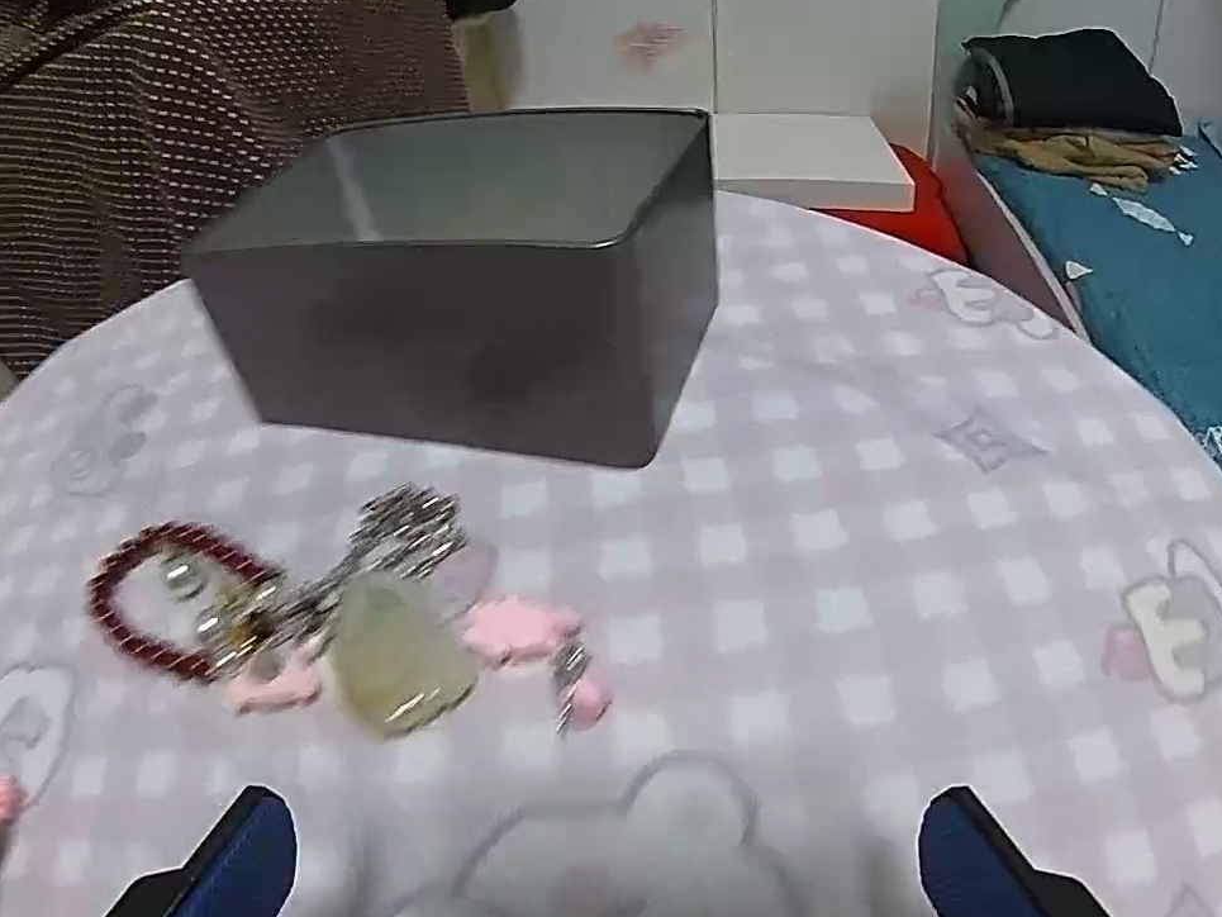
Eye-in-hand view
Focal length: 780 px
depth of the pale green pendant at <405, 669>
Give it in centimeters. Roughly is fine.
I'd say 17 cm.
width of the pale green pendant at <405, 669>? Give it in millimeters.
Best guess: 28 mm.
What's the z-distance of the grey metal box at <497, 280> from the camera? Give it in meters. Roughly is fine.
It's 0.17 m away.
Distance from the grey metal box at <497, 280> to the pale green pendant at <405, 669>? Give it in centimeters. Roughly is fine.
Somewhere around 9 cm.
